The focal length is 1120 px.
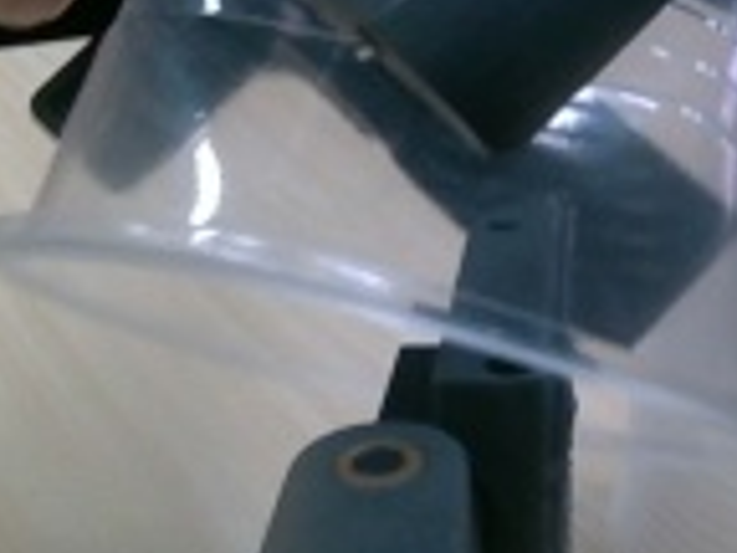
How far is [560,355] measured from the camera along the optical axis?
2.87 inches

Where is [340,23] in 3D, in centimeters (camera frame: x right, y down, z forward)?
(-0.2, -1.6, 7.3)

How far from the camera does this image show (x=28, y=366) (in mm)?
331

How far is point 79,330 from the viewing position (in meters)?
0.348

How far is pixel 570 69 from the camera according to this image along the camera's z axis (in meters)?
0.072

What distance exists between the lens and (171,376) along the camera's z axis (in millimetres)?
329

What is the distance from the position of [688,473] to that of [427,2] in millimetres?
187

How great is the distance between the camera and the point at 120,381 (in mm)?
327

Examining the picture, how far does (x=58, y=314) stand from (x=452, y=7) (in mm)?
302

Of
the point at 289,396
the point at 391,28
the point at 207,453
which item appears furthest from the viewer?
the point at 289,396

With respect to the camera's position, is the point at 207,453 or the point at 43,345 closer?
the point at 207,453

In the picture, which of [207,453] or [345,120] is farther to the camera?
[207,453]

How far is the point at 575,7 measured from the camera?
70mm

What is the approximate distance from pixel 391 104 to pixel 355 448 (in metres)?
0.028

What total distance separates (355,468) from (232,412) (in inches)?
9.75

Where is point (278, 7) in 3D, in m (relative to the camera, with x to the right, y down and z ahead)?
(-0.007, -0.021, 0.090)

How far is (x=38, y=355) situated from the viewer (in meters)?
0.336
